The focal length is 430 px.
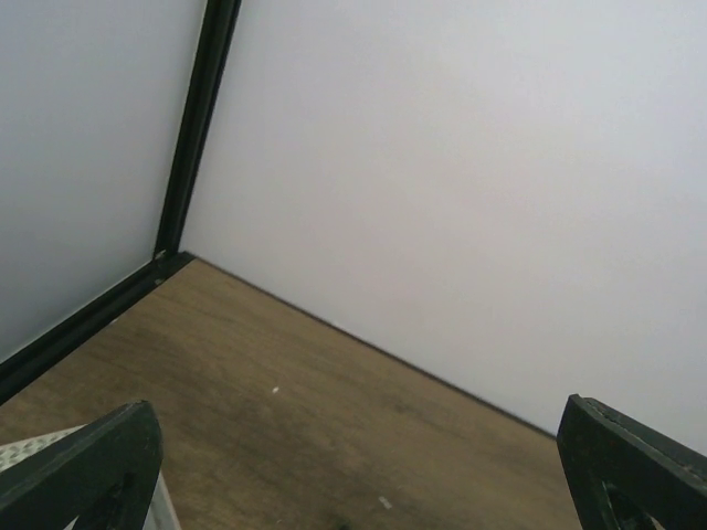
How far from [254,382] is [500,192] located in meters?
0.400

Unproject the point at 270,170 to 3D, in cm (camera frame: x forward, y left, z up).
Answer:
(62.5, 12.7, 14.2)

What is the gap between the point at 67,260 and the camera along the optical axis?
1.651 ft

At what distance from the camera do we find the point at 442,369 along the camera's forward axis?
2.335 feet

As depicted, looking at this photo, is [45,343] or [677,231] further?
[677,231]

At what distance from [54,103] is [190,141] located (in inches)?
9.16

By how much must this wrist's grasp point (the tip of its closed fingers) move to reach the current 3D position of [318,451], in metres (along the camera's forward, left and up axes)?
(0.399, 0.046, -0.174)

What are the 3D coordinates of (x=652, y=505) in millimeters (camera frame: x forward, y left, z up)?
(66, -46, -37)

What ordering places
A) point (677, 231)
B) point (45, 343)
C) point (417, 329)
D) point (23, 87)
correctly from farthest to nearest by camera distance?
point (417, 329)
point (677, 231)
point (45, 343)
point (23, 87)

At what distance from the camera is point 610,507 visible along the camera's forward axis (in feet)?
0.260

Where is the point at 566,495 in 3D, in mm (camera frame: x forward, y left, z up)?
(592, -288, -313)

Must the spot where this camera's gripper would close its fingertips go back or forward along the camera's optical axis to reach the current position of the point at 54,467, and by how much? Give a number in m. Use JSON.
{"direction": "back", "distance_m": 0.031}

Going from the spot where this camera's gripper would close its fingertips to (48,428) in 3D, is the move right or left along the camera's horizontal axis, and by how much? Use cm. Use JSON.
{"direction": "left", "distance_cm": 28.7}

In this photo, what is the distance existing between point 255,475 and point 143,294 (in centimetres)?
31.8

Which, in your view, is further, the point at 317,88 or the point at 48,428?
the point at 317,88

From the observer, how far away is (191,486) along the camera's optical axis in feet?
1.335

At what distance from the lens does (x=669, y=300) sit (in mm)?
586

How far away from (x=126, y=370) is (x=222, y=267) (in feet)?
0.878

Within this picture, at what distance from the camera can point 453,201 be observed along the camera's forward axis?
0.589m

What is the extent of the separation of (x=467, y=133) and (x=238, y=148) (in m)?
0.320

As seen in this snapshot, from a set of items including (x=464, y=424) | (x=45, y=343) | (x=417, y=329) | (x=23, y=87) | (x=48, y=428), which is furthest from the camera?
(x=417, y=329)

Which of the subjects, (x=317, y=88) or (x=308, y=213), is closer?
(x=317, y=88)

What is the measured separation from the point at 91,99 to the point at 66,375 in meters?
0.281

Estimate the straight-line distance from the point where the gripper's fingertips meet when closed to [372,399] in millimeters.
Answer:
523

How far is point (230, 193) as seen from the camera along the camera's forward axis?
654mm

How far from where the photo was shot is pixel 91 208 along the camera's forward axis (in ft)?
1.640

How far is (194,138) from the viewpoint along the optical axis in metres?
0.608
